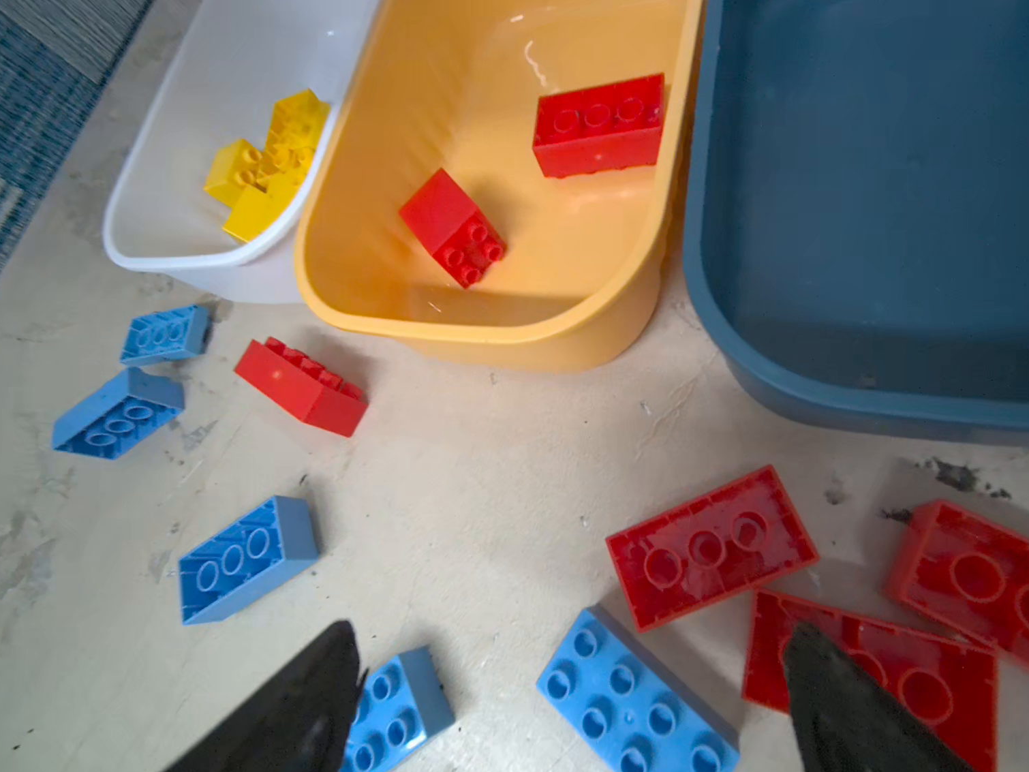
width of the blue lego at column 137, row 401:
4.0 cm
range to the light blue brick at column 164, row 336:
31.1 cm
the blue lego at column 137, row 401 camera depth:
28.4 cm
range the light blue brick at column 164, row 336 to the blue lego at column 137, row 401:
4.9 cm
